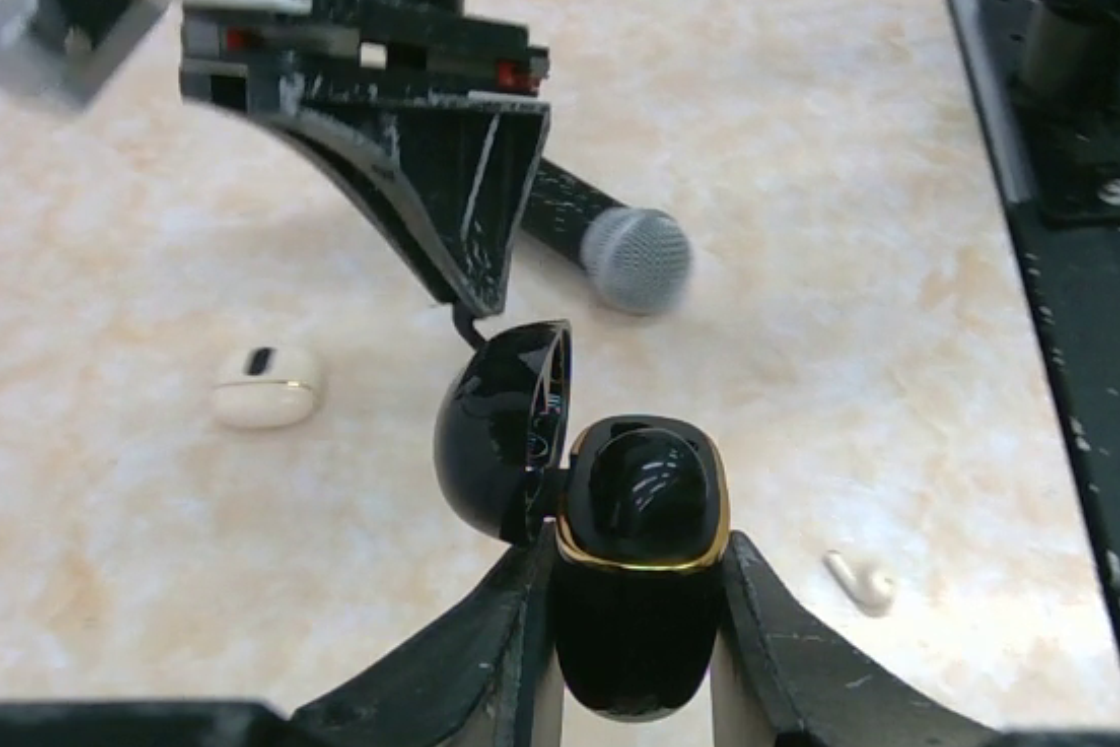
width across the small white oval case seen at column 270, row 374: 5.2cm
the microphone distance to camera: 41.6cm
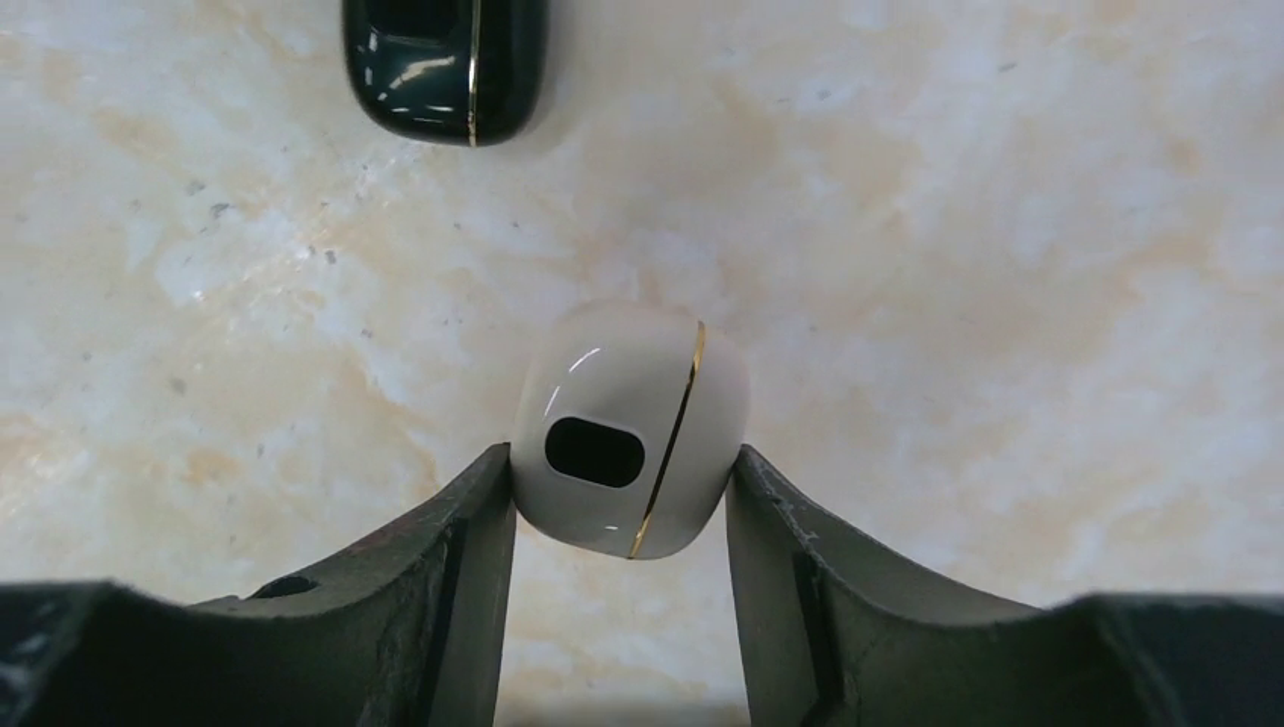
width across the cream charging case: 4.3cm
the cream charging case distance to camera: 12.0cm
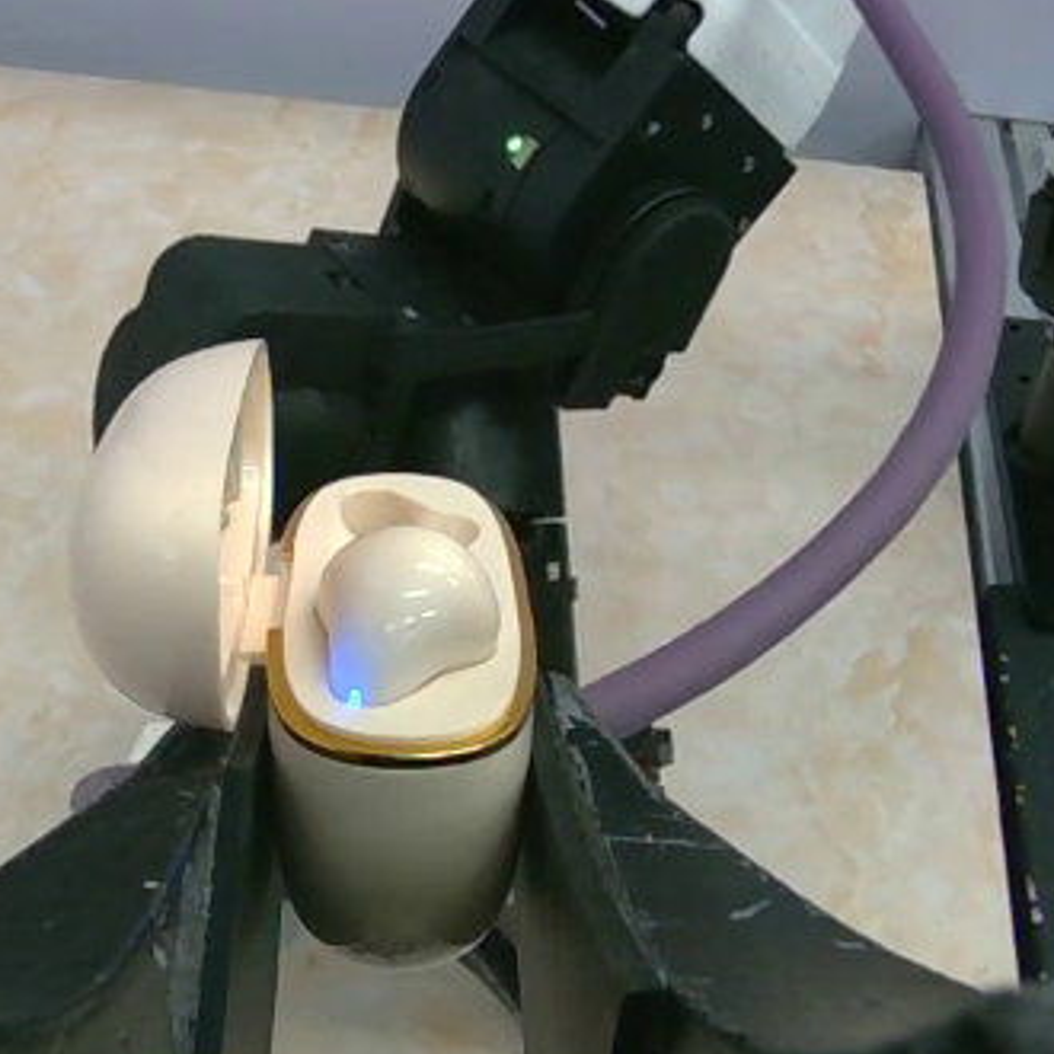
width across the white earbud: 1.4cm
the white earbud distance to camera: 10.9cm
